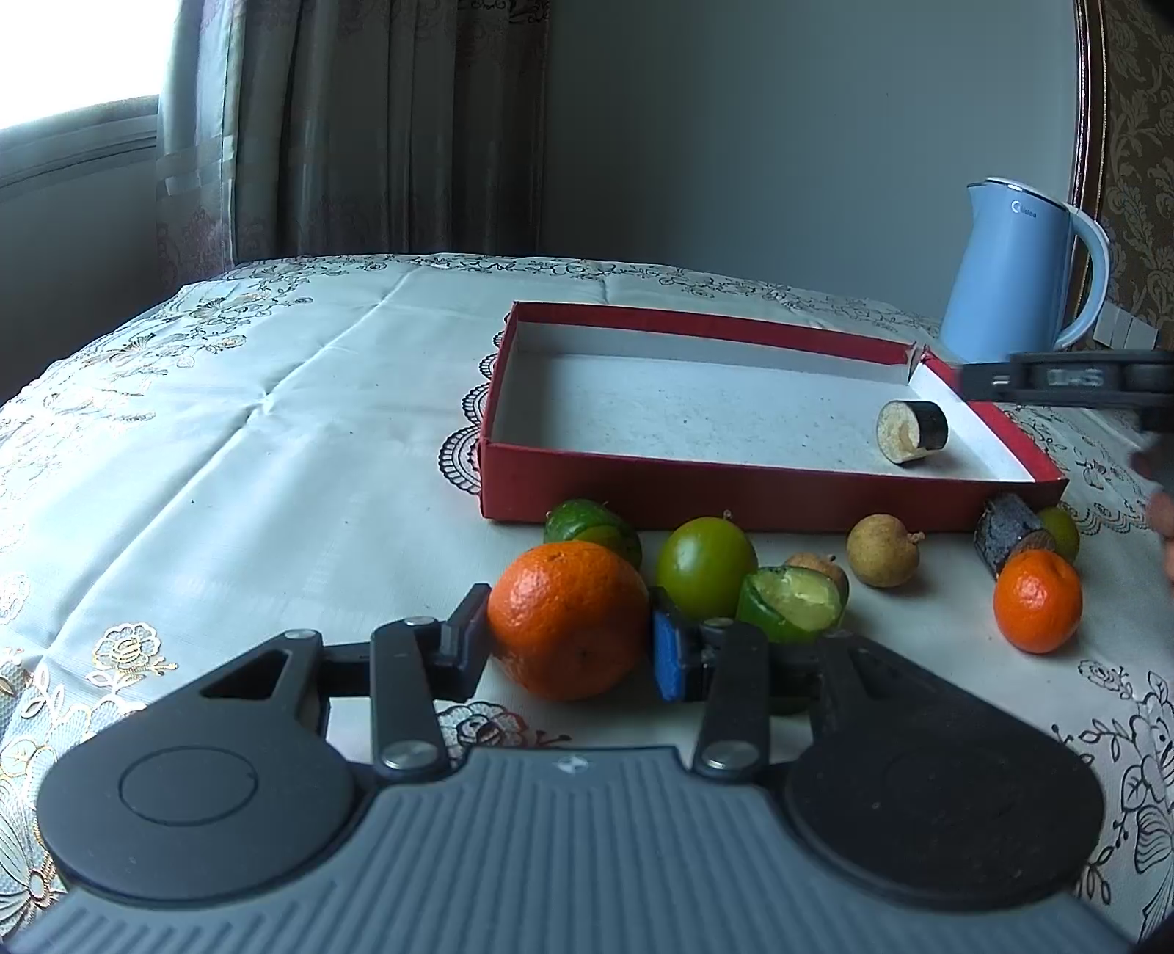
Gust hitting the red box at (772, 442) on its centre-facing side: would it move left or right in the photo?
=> right
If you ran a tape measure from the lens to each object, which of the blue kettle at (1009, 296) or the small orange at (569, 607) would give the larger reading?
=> the blue kettle
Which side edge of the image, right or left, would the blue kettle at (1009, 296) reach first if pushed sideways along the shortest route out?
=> right
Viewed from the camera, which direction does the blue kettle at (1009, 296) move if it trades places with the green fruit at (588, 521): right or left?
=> left
